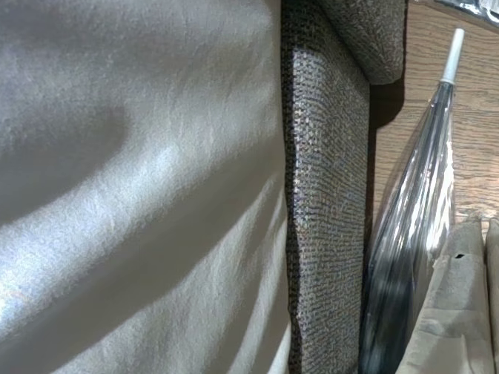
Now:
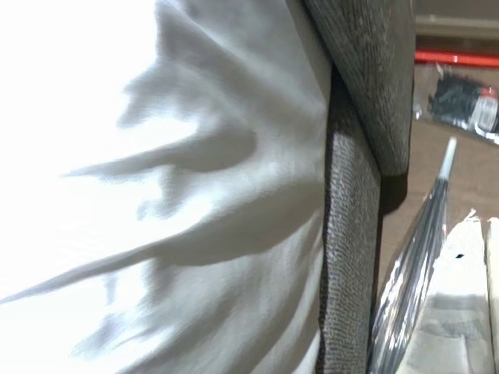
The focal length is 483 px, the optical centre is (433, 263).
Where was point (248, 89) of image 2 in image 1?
[86, 32]
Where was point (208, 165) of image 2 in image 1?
[0, 209]
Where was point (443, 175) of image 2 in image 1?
[447, 78]
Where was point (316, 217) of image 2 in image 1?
[272, 183]
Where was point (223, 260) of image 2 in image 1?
[81, 347]
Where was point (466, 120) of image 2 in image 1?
[477, 3]
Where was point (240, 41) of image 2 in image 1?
out of view
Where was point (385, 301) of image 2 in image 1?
[381, 233]
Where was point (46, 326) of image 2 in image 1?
out of view
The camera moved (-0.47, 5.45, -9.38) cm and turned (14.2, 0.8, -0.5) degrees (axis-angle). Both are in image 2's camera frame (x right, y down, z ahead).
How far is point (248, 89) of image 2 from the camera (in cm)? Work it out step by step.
Match in image 1: (86, 32)
Lens distortion: small
Without the rotation = (86, 32) rotated by (-14.2, -0.8, 0.5) degrees = (106, 162)
Disparity in x = 106 - 248 = -142 px
Pixels from centre = 106 - 433 = -327 px
Depth = (focal length * move right - pixels from centre * move ahead) / disparity = (483 * (-0.47) - (-327) * (-9.38)) / (-142) = (-227.01 - 3067.26) / (-142) = -3294.27 / (-142) = 23.2 cm
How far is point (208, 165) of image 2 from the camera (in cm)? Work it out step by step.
Match in image 1: (0, 209)
Lens distortion: small
Without the rotation = (0, 209) rotated by (-14.2, -0.8, 0.5) degrees = (-13, 326)
Disparity in x = -13 - 208 = -221 px
Pixels from centre = -13 - 433 = -446 px
Depth = (focal length * move right - pixels from centre * move ahead) / disparity = (483 * (-0.47) - (-446) * (-9.38)) / (-221) = (-227.01 - 4183.48) / (-221) = -4410.49 / (-221) = 20.0 cm
